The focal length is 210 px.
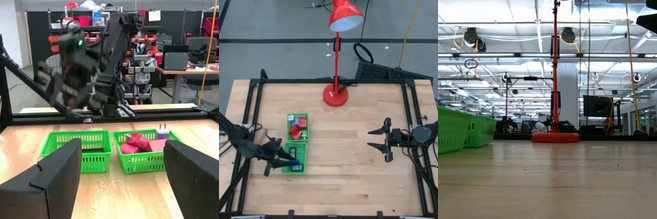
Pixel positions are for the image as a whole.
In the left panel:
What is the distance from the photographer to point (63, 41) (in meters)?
0.499

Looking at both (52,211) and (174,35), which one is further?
(174,35)

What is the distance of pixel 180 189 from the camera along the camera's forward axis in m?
0.086

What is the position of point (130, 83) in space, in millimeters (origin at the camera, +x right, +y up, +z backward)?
(239, 293, -2388)

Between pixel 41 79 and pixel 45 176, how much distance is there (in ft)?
1.506

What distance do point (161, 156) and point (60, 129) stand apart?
0.354m

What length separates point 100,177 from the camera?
43.8 cm

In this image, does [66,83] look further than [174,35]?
No

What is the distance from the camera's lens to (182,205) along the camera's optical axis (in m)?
0.086

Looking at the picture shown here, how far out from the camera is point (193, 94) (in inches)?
134.19

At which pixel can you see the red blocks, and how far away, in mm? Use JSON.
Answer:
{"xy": [136, 143], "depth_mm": 484}

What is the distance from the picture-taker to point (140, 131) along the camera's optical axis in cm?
53.2

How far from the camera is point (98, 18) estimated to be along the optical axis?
7.518 feet

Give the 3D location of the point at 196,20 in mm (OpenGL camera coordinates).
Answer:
(1985, 2020, -4758)

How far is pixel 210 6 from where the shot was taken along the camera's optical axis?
4815mm

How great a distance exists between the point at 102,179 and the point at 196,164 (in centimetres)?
38.4

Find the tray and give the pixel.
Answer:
(84,163)

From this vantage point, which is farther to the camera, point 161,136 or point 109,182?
point 161,136

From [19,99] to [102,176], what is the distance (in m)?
3.510
